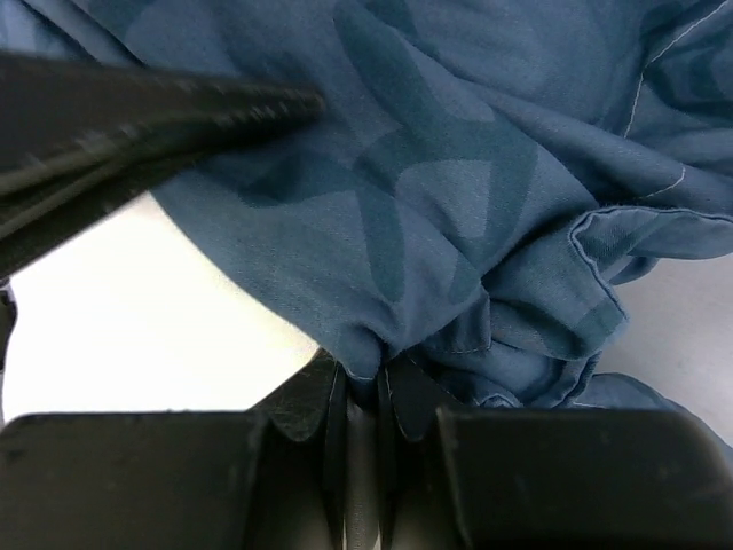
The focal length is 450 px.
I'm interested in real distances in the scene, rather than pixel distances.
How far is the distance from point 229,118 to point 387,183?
0.034m

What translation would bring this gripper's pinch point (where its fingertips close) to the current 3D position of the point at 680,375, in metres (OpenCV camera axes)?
(0.129, 0.018, 0.027)

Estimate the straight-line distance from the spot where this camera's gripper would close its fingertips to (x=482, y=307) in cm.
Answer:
5.5

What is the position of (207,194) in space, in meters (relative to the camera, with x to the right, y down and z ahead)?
(-0.035, -0.020, 0.101)

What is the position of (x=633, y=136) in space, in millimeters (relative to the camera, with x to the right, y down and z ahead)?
(76, -41, 123)

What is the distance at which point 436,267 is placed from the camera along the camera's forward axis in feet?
0.308

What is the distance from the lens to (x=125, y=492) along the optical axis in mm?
30

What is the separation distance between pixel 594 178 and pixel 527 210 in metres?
0.025

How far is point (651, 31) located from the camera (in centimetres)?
11.8

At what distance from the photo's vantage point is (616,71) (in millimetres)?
116

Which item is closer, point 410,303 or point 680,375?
point 410,303

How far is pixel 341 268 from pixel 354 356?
1.8 centimetres

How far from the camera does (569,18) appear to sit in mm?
104

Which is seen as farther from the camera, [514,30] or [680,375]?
[680,375]

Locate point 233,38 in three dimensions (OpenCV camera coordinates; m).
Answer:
(-0.027, -0.051, 0.093)

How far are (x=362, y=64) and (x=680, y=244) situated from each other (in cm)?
9.1

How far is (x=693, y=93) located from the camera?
11.7 centimetres

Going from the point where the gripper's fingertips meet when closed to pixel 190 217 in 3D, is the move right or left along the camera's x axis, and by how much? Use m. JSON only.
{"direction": "left", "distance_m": 0.037}

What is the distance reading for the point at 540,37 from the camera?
0.102m

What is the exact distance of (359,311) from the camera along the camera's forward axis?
3.61 inches

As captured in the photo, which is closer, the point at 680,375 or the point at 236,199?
the point at 236,199

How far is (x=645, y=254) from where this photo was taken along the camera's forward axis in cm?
12.0
